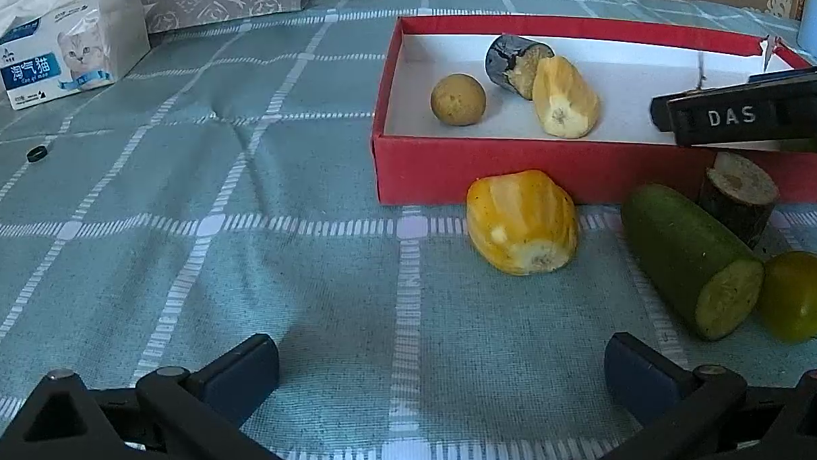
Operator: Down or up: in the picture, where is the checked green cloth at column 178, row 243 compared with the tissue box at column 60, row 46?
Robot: down
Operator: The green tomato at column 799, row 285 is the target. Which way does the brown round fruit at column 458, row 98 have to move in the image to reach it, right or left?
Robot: right
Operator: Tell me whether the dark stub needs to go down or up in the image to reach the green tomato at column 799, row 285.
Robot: down
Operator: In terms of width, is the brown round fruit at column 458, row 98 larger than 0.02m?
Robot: yes
